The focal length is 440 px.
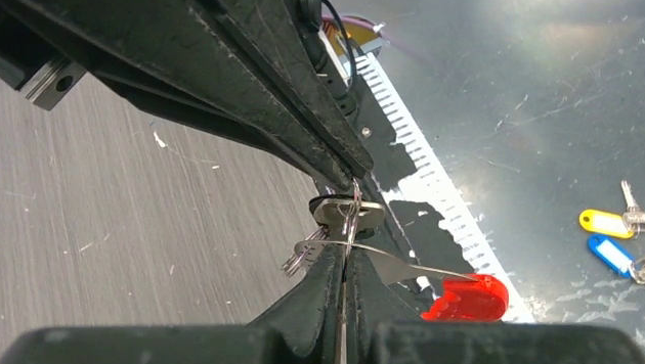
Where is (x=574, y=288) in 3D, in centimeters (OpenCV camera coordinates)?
(22.7, 9.6, 37.9)

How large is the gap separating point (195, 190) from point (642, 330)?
461 mm

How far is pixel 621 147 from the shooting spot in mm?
425

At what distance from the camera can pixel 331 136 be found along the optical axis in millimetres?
124

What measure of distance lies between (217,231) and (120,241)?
4.54 inches

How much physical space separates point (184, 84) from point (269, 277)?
0.371 metres

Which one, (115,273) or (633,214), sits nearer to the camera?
(633,214)

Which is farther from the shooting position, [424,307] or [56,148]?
[56,148]

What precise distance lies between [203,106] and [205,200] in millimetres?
387

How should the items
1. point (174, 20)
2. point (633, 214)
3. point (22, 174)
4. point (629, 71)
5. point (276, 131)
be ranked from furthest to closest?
point (22, 174) > point (629, 71) > point (633, 214) > point (276, 131) > point (174, 20)

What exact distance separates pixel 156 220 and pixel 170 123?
12.7 centimetres

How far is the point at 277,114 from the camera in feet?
0.371

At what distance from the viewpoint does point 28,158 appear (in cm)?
58.6

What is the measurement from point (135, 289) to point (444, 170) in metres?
0.349

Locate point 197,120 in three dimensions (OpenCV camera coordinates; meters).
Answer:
(-0.040, -0.020, 0.145)

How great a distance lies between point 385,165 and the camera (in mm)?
471

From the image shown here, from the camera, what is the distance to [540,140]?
446 mm

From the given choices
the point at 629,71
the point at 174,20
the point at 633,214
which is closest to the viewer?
the point at 174,20

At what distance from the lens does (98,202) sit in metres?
0.533

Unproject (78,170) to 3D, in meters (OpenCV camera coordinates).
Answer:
(-0.299, -0.014, 0.560)

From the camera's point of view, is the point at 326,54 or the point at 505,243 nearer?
the point at 505,243

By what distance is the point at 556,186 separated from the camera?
42.2cm

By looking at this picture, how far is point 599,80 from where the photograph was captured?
46.1 cm
